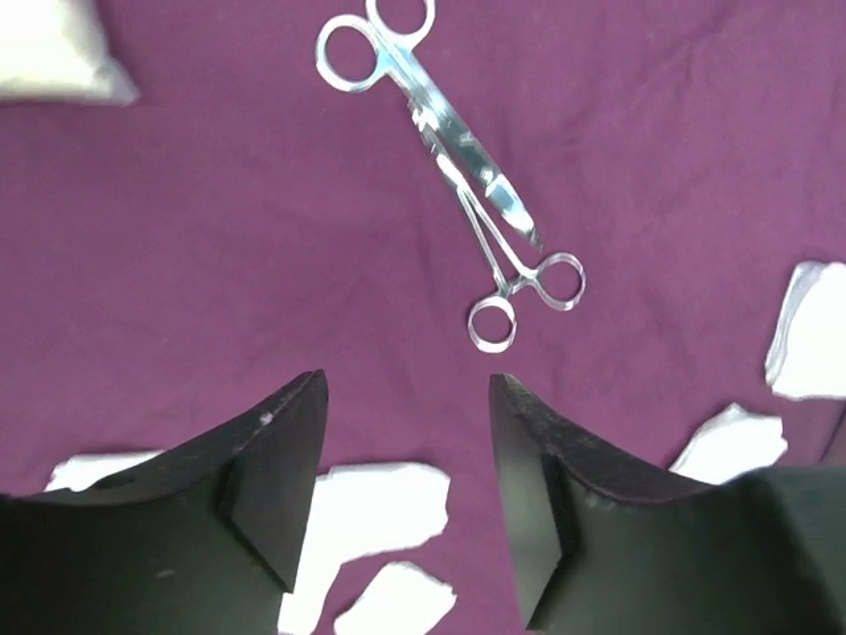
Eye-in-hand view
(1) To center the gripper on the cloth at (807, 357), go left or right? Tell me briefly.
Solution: Right!
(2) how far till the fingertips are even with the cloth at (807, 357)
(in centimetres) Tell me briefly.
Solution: 7.7 cm or so.
